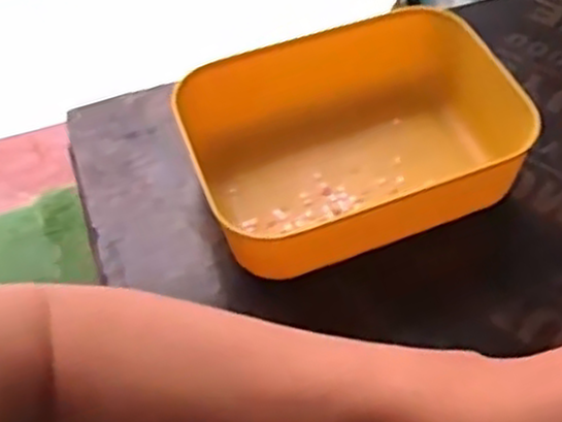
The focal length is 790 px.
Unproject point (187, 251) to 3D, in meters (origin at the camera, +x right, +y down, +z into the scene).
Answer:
(-0.054, 0.023, 0.472)

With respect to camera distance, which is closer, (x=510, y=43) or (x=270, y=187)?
(x=270, y=187)

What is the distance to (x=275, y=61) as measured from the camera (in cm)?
48.4

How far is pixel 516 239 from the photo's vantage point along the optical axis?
0.452 m

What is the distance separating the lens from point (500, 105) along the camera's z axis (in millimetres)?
437

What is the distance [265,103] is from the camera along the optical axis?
499 millimetres

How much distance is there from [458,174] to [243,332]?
0.486ft

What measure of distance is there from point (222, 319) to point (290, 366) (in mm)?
43

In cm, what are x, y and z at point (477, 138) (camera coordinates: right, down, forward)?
(11.4, -4.2, 44.6)

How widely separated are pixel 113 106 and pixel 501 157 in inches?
10.52

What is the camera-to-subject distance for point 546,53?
1.804ft

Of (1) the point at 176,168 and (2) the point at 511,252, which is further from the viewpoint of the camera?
(1) the point at 176,168

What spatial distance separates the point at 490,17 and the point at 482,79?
150mm

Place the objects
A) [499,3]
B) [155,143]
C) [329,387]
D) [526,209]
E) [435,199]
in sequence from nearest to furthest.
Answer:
[329,387]
[435,199]
[526,209]
[155,143]
[499,3]

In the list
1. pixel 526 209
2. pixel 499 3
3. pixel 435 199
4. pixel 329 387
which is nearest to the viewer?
pixel 329 387

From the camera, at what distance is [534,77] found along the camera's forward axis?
53.5 centimetres

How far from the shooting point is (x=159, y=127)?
515 mm

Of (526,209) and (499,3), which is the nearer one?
(526,209)

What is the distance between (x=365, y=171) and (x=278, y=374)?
18.9cm

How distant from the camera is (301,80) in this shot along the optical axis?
1.632 ft

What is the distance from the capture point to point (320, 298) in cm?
44.8

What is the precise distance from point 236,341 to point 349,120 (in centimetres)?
21.0

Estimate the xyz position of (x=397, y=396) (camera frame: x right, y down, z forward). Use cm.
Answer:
(4.5, 7.0, 30.2)
